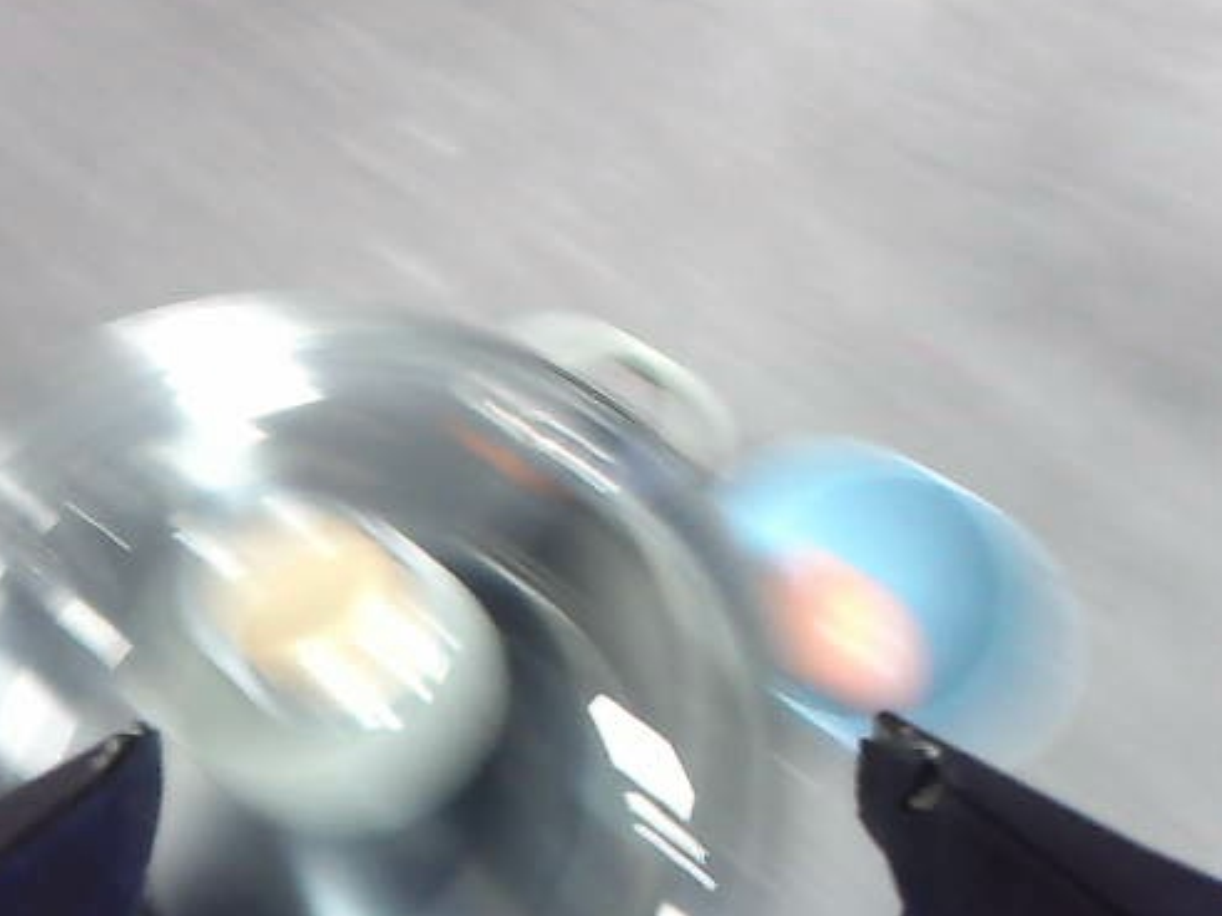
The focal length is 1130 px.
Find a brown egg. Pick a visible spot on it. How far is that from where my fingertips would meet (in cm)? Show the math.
Where the fingertips would meet: at (513, 755), depth ≈ 13.3 cm
Brown egg: at (847, 638), depth ≈ 41.8 cm
Forward = object depth - fingertip depth = 41.8 - 13.3 = 28.5 cm
Right of the fingertips ≈ 12.3 cm
Down from the fingertips ≈ 1.4 cm
Total distance = √(forward² + right² + down²) = √(28.5² + 12.3² + 1.4²) = 31.1 cm
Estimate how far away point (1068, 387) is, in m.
0.527
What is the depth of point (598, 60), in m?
0.603
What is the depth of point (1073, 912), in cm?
8.1
